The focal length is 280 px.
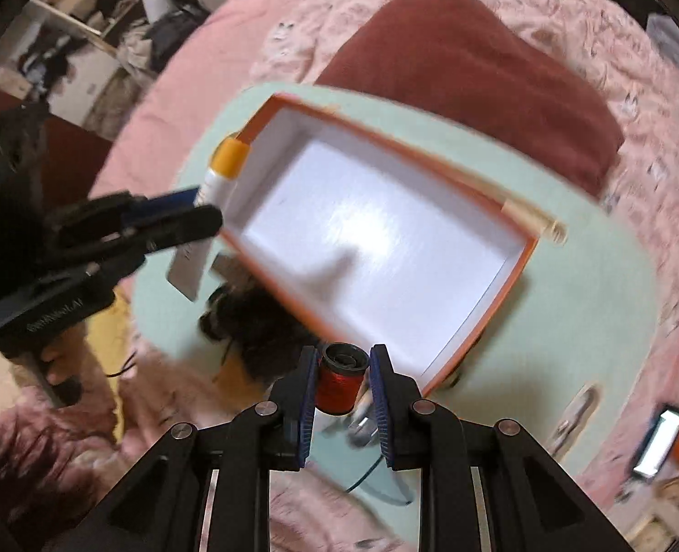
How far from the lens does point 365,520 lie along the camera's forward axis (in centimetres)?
28.8

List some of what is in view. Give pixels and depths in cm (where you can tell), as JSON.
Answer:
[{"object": "pink bed", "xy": [184, 86], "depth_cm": 50.6}, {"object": "box", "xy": [380, 227]}, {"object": "red spool", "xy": [338, 382], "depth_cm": 11.5}]

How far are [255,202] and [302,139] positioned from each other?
0.340ft

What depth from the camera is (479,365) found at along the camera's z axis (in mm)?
310

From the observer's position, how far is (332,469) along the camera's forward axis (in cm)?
30.1

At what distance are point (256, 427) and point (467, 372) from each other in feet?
1.02

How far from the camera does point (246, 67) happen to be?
44.6 centimetres

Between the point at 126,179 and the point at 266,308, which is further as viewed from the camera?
the point at 126,179

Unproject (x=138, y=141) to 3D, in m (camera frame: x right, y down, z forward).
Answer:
(-0.525, -0.354, 0.532)

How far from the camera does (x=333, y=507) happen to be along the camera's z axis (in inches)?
11.53

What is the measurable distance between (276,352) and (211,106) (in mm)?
532

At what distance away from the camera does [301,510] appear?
293 millimetres

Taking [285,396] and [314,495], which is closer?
[285,396]

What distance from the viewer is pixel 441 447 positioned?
5.9 cm

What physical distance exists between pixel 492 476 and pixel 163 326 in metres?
0.45

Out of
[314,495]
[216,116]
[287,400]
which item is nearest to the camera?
[287,400]

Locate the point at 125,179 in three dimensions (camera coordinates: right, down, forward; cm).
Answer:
(-54.1, -24.8, 52.5)

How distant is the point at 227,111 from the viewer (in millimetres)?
458
